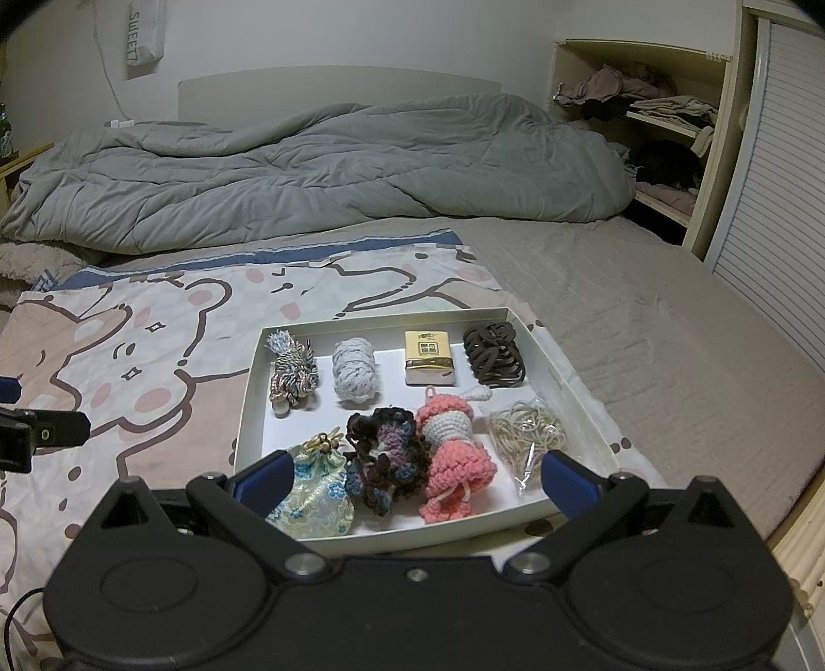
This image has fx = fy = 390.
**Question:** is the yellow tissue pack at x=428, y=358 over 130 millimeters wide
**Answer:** Nope

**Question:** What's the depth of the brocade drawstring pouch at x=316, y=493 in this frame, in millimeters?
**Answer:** 286 millimeters

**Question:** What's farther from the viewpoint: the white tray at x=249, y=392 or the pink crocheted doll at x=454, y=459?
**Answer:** The white tray

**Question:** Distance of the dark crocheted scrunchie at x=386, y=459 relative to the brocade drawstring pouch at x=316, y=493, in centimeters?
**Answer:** 6.6 centimeters

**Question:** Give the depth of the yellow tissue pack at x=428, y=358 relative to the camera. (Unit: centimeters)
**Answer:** 43.3 centimeters

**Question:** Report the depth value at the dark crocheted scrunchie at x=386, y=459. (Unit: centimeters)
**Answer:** 27.9 centimeters

